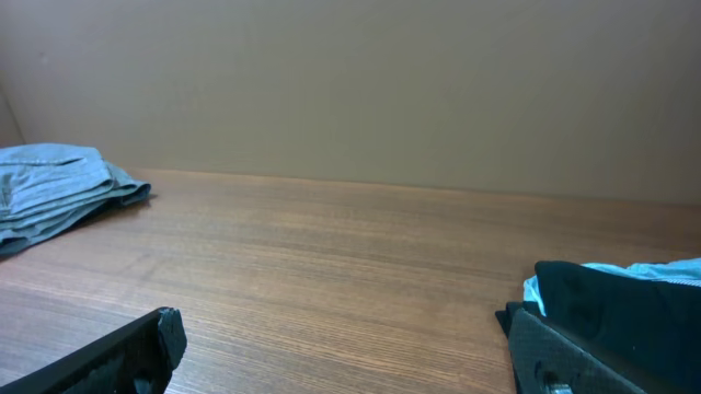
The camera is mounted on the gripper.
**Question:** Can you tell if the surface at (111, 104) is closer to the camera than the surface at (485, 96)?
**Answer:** no

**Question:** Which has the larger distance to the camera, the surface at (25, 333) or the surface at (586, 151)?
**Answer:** The surface at (586, 151).

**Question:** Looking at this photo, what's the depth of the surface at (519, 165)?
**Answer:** Roughly 567 mm from the viewpoint.

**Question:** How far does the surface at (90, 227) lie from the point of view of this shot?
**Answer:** Approximately 547 mm.

